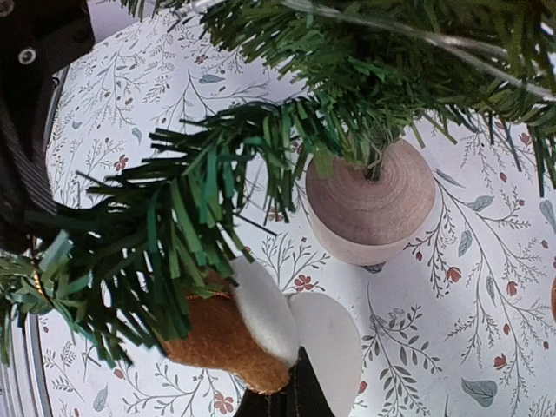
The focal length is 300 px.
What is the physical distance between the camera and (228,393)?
0.175 m

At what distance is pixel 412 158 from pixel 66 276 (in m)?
0.186

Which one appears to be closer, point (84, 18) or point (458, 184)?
point (84, 18)

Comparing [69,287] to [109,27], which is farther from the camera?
[109,27]

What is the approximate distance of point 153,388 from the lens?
0.181m

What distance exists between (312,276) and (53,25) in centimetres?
20.4

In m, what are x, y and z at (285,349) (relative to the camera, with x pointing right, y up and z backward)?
(0.002, -0.037, -0.071)

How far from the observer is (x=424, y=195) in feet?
0.533

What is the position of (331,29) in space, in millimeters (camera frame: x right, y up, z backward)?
(14, 49, -70)

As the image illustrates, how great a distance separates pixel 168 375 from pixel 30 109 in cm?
19.6

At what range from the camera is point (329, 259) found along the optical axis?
0.675 feet

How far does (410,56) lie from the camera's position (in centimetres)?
7.2

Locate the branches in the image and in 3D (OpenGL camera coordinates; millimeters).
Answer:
(174, 234), at (-22, -6, -59)

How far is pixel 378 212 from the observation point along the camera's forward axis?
16.4 cm

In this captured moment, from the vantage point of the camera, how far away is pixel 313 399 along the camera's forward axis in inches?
2.45

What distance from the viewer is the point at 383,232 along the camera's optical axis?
0.160 m

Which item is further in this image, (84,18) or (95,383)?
(95,383)

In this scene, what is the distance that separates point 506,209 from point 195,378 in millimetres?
276
